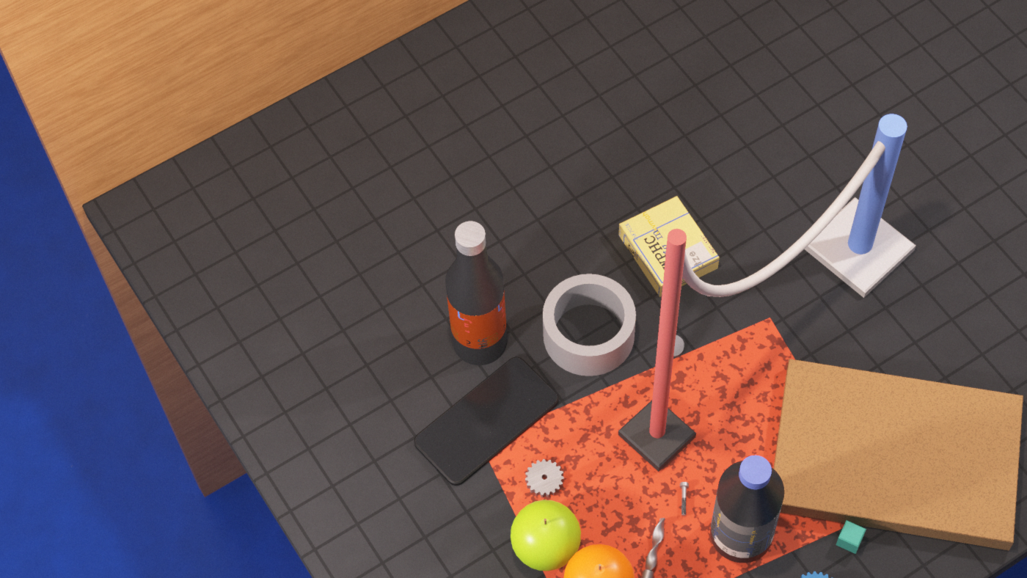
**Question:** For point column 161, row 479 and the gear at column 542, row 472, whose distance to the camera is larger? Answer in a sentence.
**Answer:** The more distant is point column 161, row 479.

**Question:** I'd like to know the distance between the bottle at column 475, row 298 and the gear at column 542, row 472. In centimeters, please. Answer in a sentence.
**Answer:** I get 20 cm.

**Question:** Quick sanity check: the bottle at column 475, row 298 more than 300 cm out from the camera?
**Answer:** No.

